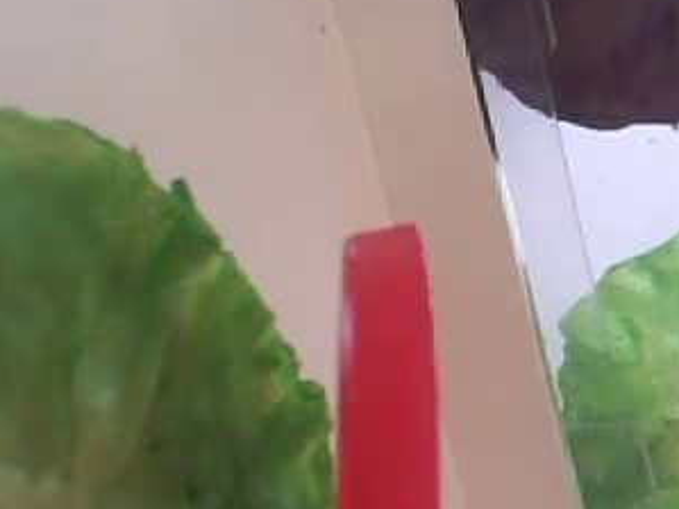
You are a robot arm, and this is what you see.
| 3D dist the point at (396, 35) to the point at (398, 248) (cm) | 13.7 |
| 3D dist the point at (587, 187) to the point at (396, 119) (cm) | 10.5 |
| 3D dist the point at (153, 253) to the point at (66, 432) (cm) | 2.8 |
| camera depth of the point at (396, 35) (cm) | 23.2 |
